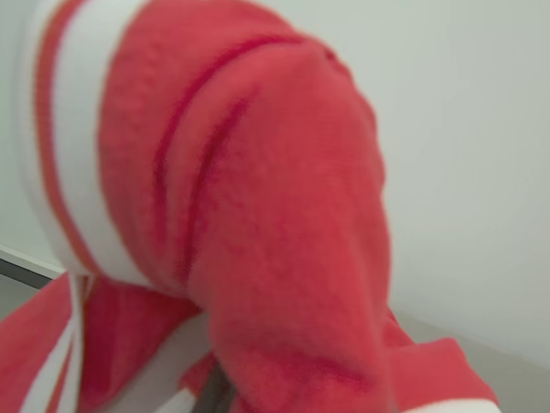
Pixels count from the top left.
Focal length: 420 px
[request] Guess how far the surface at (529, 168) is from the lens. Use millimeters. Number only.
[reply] 585
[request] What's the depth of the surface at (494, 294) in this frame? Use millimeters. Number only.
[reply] 647
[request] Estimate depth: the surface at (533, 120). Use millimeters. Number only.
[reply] 567
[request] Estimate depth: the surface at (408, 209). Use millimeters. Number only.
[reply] 644
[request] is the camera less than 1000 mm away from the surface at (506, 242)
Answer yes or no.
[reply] yes
